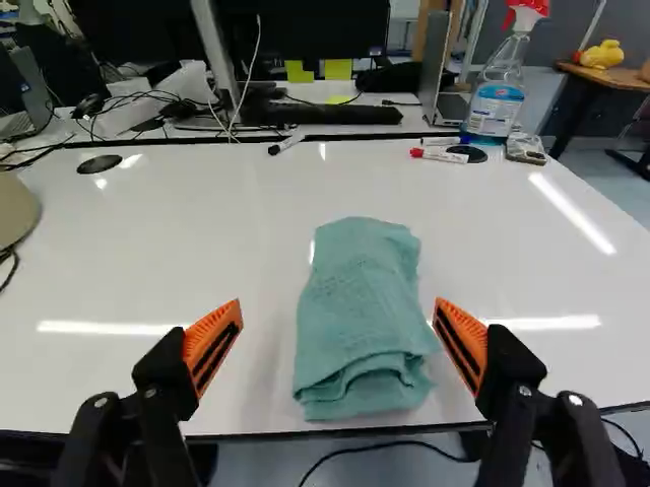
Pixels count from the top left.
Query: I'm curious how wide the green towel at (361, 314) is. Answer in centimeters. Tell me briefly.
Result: To grasp the green towel at (361, 314), the gripper must open about 12.0 cm.
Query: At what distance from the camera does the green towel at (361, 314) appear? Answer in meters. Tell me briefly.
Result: From the lens, the green towel at (361, 314) is about 0.210 m away.
